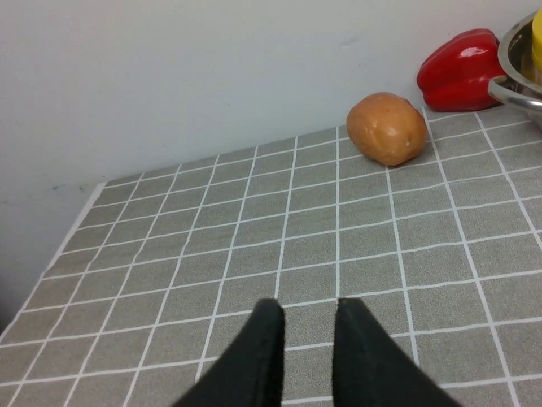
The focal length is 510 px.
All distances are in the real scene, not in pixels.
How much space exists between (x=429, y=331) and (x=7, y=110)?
0.526m

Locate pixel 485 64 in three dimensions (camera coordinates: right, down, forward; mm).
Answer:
(206, -134, 484)

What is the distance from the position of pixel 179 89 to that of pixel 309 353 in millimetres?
354

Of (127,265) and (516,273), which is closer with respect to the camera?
(516,273)

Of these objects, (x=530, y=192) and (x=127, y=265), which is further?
(x=127, y=265)

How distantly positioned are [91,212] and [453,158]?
0.395m

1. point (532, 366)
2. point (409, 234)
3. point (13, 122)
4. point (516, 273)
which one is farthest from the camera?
point (13, 122)

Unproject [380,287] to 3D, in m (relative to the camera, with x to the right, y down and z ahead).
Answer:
(0.078, 0.060, 0.361)

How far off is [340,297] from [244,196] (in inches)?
7.45

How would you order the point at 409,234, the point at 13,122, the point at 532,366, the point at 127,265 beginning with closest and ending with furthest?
1. the point at 532,366
2. the point at 409,234
3. the point at 127,265
4. the point at 13,122

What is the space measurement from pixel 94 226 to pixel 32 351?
172 mm

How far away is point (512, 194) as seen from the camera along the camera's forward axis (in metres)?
0.400

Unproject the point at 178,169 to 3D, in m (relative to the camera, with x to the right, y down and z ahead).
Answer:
(-0.111, -0.041, 0.619)

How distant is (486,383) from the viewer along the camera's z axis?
0.913ft

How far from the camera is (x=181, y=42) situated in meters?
0.546

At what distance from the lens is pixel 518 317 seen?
1.007ft

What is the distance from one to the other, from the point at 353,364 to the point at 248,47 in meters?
0.495

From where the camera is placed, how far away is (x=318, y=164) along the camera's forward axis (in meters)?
0.530

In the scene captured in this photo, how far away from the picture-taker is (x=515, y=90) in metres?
0.405

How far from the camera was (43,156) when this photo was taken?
25.00 inches

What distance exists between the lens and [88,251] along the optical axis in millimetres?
519

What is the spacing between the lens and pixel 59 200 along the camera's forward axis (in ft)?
2.197
